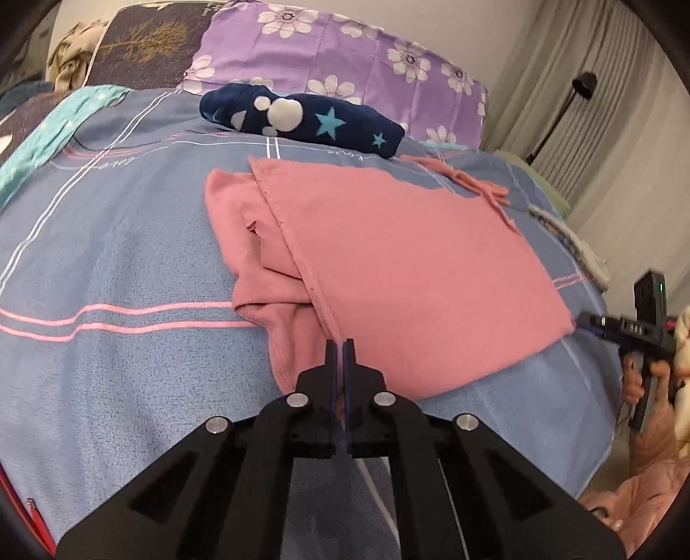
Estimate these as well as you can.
Query: How much more distant from the viewpoint is the purple flowered pillow at (345, 56) than the pink garment at (401, 276)? No need to be exact.
Result: 61 cm
Query: how far is it the purple flowered pillow at (345, 56) to the pink garment at (401, 276)
No need to be exact.
Result: 111 cm
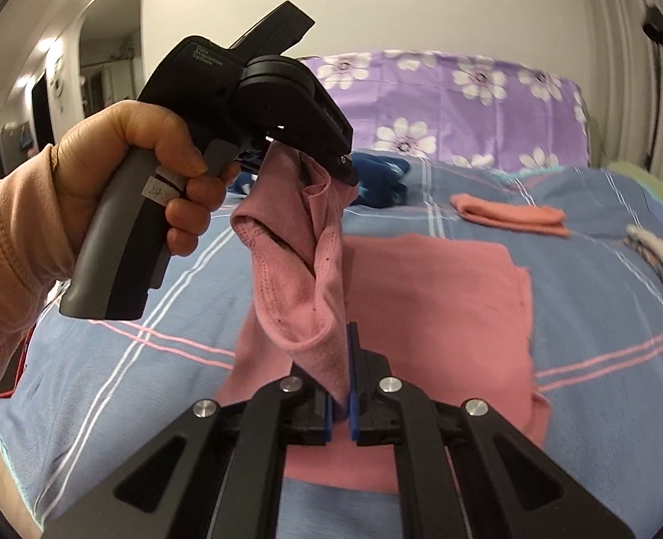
Query: how far is it the spot at (226, 273) to the spot at (315, 67)
No need to be exact.
Result: 115 cm
